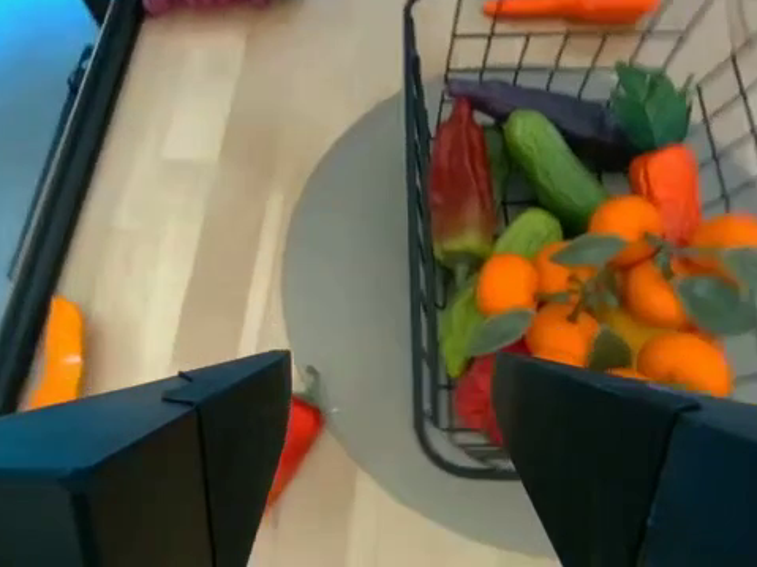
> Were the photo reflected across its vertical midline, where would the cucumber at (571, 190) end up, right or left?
left
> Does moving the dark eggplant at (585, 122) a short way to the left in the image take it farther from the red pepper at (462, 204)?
no
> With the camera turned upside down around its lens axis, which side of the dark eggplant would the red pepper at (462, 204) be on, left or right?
right
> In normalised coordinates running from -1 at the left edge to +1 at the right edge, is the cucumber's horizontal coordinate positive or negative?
positive
